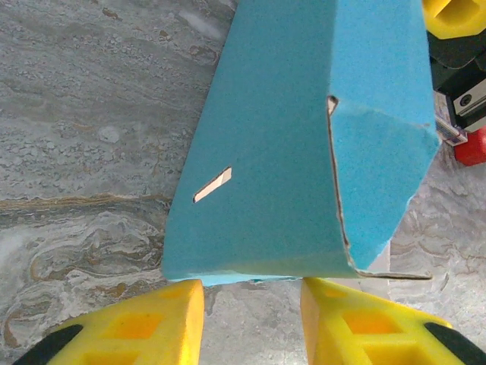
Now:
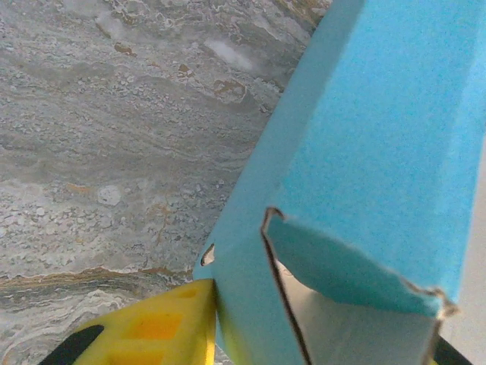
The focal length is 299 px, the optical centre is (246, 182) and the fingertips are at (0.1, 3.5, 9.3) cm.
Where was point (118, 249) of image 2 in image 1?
[120, 179]
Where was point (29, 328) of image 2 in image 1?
[51, 240]
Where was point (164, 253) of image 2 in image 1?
[160, 183]
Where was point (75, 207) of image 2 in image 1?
[81, 143]
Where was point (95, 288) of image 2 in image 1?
[104, 210]
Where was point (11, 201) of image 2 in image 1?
[23, 135]
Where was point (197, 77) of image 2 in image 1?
[175, 42]
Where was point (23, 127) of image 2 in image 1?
[27, 73]
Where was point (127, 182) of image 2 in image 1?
[124, 125]
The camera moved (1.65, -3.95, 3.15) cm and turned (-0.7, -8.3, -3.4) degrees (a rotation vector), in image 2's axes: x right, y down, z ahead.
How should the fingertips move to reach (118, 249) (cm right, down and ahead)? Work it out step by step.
In image 1: (120, 179)
Lens distortion: small
Corrected for the turn = (120, 179) rotated by (0.7, 8.3, 3.4) degrees = (169, 170)
Disparity in y = 170 - 249 = -79 px
Pixels from centre = 170 - 182 = -12 px
Depth = (focal length * move down - pixels from centre * move ahead) / disparity = (299 * (-3.95) - (-12) * 3.15) / (-79) = (-1181.05 - (-37.8)) / (-79) = -1143.25 / (-79) = 14.5 cm
Right of the camera = (x - centre x) * depth / focal length = (118 - 246) * 14.5 / 299 = -6.2 cm
Down from the camera = (y - centre y) * depth / focal length = (249 - 182) * 14.5 / 299 = 3.2 cm
Offset = (right, down, depth) - fingertips = (-6.2, 3.2, 14.5) - (0.1, 3.5, 9.3) = (-6.3, -0.3, 5.2) cm
Is that point where the fingertips would close? no
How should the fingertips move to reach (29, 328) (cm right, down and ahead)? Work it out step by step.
In image 1: (51, 240)
Lens distortion: small
Corrected for the turn = (51, 240) rotated by (0.7, 8.3, 3.4) degrees = (105, 222)
Disparity in y = 222 - 328 = -106 px
Pixels from centre = 222 - 182 = 40 px
Depth = (focal length * move down - pixels from centre * move ahead) / disparity = (299 * (-3.95) - 40 * 3.15) / (-106) = (-1181.05 - 126) / (-106) = -1307.05 / (-106) = 12.3 cm
Right of the camera = (x - centre x) * depth / focal length = (29 - 246) * 12.3 / 299 = -8.9 cm
Down from the camera = (y - centre y) * depth / focal length = (328 - 182) * 12.3 / 299 = 6.0 cm
Offset = (right, down, depth) - fingertips = (-8.9, 6.0, 12.3) - (0.1, 3.5, 9.3) = (-9.0, 2.5, 3.0) cm
Is that point where the fingertips would close? no
